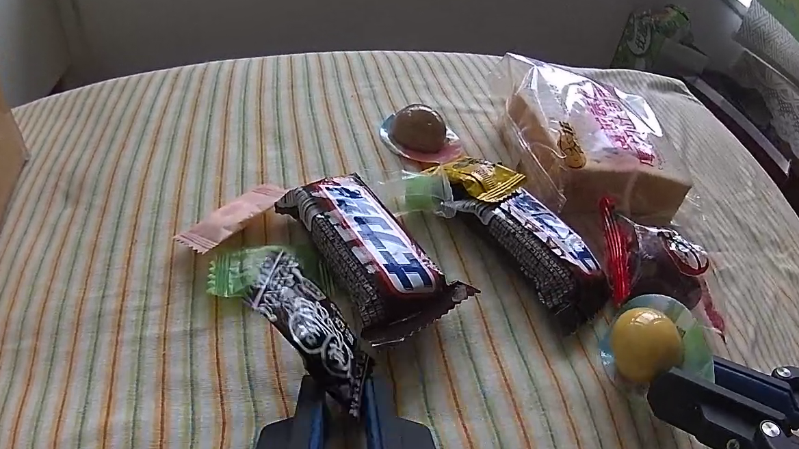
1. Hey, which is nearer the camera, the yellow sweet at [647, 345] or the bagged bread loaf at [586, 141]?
the yellow sweet
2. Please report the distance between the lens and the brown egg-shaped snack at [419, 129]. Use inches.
about 7.6 in
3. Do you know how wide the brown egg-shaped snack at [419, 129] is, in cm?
about 2.7 cm
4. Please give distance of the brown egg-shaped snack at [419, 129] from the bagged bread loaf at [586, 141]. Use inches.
about 3.2 in
